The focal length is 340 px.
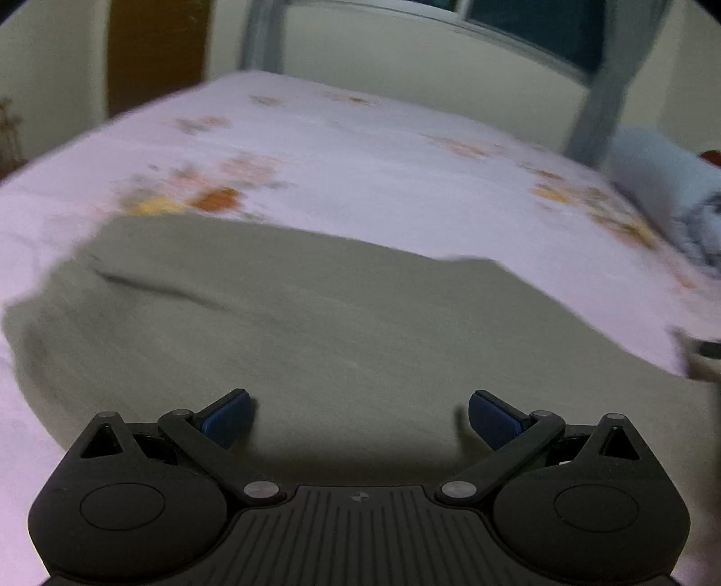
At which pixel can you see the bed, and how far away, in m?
(360, 162), 0.443 m

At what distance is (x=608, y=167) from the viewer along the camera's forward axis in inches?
49.98

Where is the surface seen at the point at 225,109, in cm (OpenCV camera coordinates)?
(-28.6, -42.9, 57.7)

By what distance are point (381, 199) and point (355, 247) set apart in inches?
5.12

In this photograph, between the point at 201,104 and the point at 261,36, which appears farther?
the point at 261,36

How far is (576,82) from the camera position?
1.118 m

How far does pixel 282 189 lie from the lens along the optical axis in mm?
354

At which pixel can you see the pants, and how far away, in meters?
(315, 324), 0.203 meters

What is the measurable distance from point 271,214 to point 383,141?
33.0 cm

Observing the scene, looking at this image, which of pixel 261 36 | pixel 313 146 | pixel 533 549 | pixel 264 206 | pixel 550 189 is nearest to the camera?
pixel 533 549

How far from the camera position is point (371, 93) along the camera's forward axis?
1.335 m

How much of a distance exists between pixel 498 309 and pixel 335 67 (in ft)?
5.096

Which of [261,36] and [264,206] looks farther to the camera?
[261,36]

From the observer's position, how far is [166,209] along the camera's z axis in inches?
11.66

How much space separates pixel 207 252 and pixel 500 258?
274mm

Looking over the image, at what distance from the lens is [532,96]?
1.222m

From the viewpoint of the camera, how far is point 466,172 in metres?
0.494

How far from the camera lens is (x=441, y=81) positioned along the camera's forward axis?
1259 millimetres

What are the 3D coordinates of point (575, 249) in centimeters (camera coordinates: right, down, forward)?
(29.4, -8.6, 38.8)
